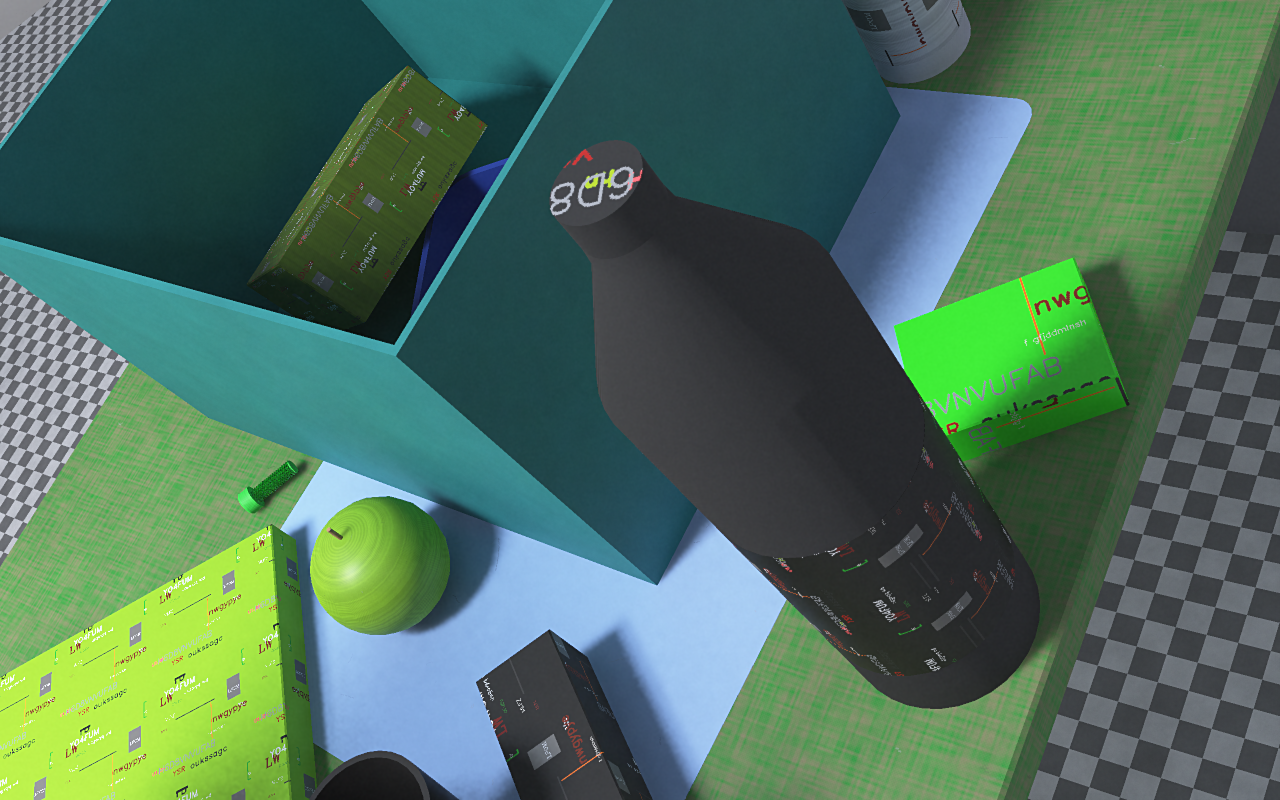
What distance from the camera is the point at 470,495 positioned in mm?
727

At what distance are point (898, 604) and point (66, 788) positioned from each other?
0.526m

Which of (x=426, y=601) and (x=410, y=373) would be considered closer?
(x=410, y=373)

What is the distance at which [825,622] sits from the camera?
536mm

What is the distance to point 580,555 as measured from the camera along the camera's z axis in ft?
2.386

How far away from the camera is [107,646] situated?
33.05 inches

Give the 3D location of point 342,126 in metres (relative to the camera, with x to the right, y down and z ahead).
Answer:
(-0.209, -0.192, 0.977)

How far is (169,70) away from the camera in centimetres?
87.0

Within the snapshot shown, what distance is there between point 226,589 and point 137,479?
17.9 cm

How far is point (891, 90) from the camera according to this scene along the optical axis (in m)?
0.797

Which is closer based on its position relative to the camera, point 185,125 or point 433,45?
point 185,125

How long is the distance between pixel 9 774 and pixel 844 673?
0.514 m

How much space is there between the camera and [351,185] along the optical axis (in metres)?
0.838

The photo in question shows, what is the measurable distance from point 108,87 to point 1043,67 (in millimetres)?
546

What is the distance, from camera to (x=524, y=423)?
1.970 ft

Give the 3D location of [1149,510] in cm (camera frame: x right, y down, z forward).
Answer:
(57.1, 12.4, 156.2)

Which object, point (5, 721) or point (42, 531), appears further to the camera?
point (42, 531)

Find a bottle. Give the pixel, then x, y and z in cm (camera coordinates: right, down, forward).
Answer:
(796,431), at (4.8, 1.0, 42.6)
